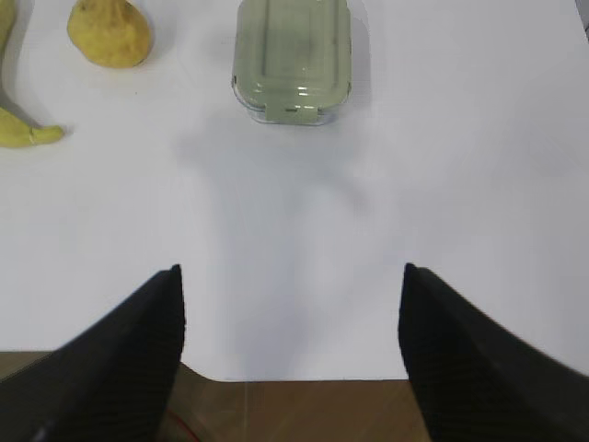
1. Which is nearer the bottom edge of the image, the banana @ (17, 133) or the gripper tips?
The gripper tips are nearer the bottom of the image than the banana @ (17, 133).
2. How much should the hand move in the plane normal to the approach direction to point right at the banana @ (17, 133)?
To center the banana @ (17, 133) on the tool axis, the gripper moves 0.237 m left and 0.037 m down.
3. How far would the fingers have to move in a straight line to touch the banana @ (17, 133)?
Right now, the banana @ (17, 133) is 0.383 m from the gripper tips.
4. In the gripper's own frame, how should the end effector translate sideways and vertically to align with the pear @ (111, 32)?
Aligning the claw with the pear @ (111, 32) in the gripper's own frame takes 0.157 m left and 0.044 m up.
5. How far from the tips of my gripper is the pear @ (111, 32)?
The pear @ (111, 32) sits 0.381 m from the gripper's fingertips.
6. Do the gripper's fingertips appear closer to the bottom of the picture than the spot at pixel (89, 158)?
Yes.
